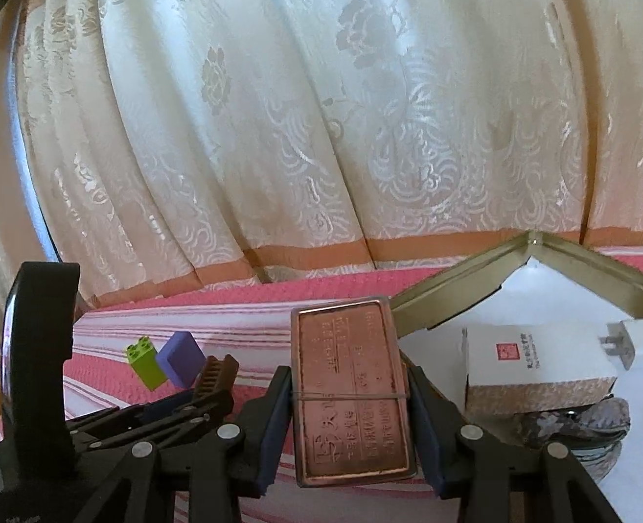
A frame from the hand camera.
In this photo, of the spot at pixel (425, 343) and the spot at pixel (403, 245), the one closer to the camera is the spot at pixel (425, 343).
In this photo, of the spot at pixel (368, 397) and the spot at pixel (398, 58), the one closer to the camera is the spot at pixel (368, 397).
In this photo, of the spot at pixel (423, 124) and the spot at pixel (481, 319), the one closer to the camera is the spot at pixel (481, 319).
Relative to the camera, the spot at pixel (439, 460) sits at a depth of 0.061 m.
